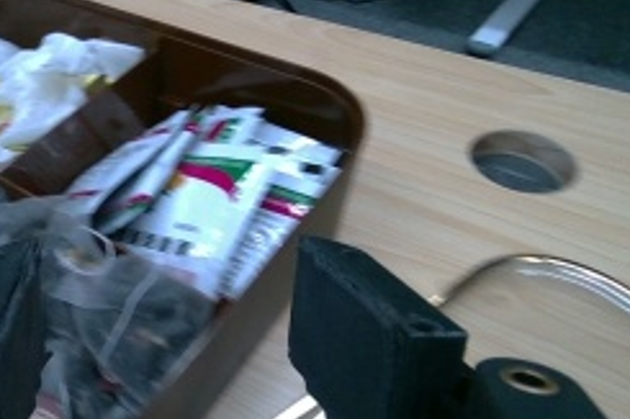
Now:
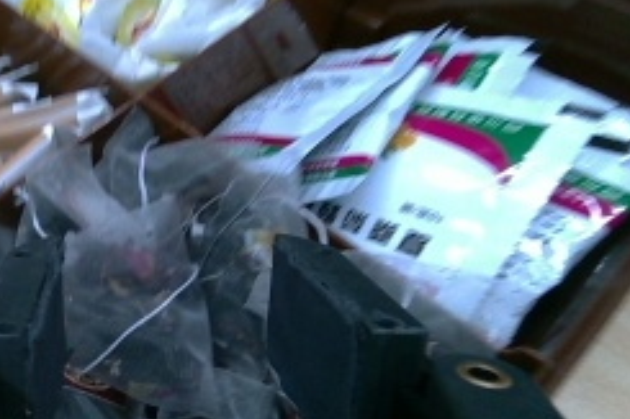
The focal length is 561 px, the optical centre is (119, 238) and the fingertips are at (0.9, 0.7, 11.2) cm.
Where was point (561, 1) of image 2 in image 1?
[282, 81]
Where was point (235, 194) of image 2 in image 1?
[55, 230]
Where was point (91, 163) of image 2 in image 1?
out of view
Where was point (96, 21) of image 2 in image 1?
out of view
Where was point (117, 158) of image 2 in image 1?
out of view
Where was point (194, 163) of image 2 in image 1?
[28, 213]
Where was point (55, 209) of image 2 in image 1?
out of view
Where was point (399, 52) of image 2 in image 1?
[176, 124]
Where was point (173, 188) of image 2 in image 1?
[10, 231]
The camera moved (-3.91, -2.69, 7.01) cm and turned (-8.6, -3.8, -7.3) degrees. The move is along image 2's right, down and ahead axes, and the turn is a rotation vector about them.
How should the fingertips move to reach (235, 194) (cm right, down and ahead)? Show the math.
Same point in image 1: (55, 230)
Lens distortion: small
Without the rotation = (55, 230) rotated by (8.6, 3.8, 7.3) degrees = (99, 140)
Disparity in x = 99 - 235 = -136 px
Pixels from centre = 99 - 119 = -20 px
Depth = (focal length × move right - pixels from centre × move ahead) / disparity = (561 × (-3.91) - (-20) × 7.01) / (-136) = (-2193.51 - (-140.2)) / (-136) = -2053.31 / (-136) = 15.1 cm
Right of the camera = (x - centre x) × depth / focal length = (235 - 119) × 15.1 / 561 = 3.1 cm
Down from the camera = (y - centre y) × depth / focal length = (194 - 238) × 15.1 / 561 = -1.2 cm
From the fingertips = (right, down, depth) - fingertips = (3.1, -1.2, 15.1) - (0.9, 0.7, 11.2) = (2.2, -1.9, 3.9) cm
Between the fingers? no
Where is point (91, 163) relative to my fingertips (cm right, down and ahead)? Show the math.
Same point in image 1: out of view, so can't triangulate
Estimated depth ≈ 15.4 cm
Right of the camera = (x - centre x) × depth / focal length = (91 - 119) × 15.4 / 561 = -0.8 cm
Down from the camera = (y - centre y) × depth / focal length = (163 - 238) × 15.4 / 561 = -2.1 cm
From the fingertips = (right, down, depth) - fingertips = (-0.8, -2.1, 15.4) - (0.9, 0.7, 11.2) = (-1.7, -2.8, 4.2) cm
Between the fingers? no
